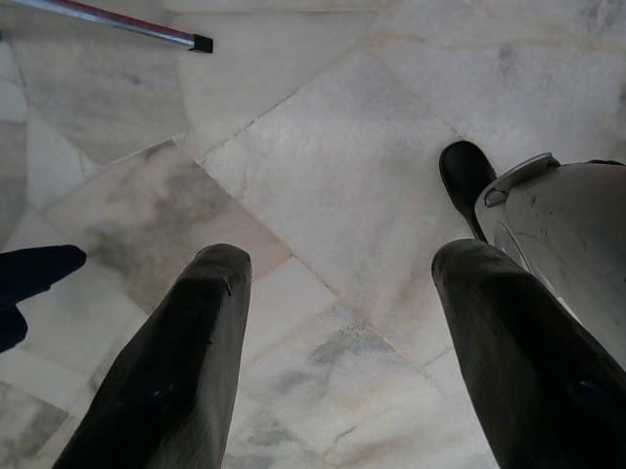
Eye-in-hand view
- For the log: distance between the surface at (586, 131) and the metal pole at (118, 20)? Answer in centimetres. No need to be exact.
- 64 cm.
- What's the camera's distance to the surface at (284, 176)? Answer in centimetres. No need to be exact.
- 64 cm.
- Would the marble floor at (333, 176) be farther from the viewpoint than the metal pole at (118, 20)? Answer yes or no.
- Yes.
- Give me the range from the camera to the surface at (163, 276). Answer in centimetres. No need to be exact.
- 73 cm.
